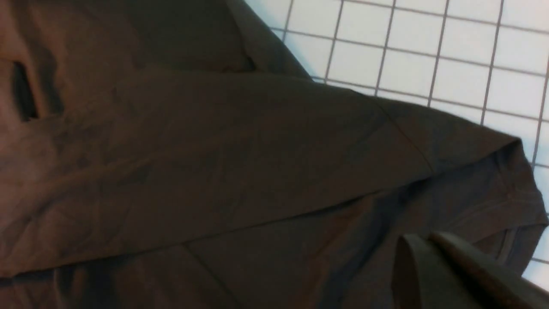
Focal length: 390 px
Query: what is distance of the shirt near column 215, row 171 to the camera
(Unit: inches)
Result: 14.1 inches or so.
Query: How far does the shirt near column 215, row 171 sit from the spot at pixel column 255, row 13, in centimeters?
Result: Somewhere around 14.9 centimeters.
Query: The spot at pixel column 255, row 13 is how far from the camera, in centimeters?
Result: Roughly 35.6 centimeters from the viewpoint.
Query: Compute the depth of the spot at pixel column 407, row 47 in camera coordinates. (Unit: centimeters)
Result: Maybe 35.4 centimeters.
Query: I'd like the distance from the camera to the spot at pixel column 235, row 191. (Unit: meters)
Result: 0.353 meters.
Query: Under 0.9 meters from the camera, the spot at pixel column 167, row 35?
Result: yes
